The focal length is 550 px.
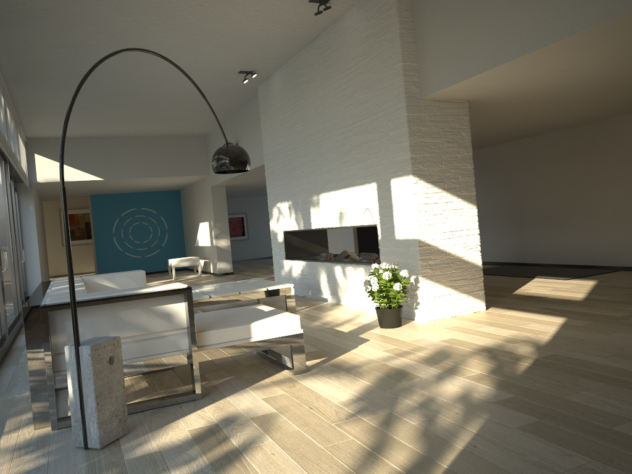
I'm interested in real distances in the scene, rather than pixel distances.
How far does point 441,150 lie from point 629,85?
1.88 metres

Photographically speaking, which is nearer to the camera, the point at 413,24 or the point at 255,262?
the point at 413,24

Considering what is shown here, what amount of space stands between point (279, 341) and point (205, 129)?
8.40 meters

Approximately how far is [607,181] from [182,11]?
556 cm

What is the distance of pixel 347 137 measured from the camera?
18.9 ft

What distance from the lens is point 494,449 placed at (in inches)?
83.7

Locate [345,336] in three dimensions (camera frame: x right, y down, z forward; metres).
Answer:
(0.24, 0.87, 4.46)

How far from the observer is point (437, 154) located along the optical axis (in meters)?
4.88

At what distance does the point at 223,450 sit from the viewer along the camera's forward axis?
7.73 feet

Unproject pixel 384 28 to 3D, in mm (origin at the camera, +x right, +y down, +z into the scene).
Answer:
(618, -1822, 4956)

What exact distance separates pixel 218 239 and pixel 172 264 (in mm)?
1173

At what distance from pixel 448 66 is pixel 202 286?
3.83 metres

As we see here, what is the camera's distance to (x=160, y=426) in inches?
107

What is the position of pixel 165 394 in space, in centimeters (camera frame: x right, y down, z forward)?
(-90, 98, 327)

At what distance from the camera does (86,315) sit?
9.67 ft

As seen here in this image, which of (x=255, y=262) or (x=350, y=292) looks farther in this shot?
(x=255, y=262)

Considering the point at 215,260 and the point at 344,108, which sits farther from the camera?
the point at 215,260

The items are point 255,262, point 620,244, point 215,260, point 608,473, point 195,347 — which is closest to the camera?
point 608,473

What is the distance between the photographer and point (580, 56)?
12.7 ft

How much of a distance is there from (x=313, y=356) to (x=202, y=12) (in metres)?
3.45

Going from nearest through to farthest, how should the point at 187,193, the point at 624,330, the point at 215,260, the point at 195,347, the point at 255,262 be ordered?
the point at 195,347 → the point at 624,330 → the point at 215,260 → the point at 187,193 → the point at 255,262

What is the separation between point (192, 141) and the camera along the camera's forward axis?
461 inches

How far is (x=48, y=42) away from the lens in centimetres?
567
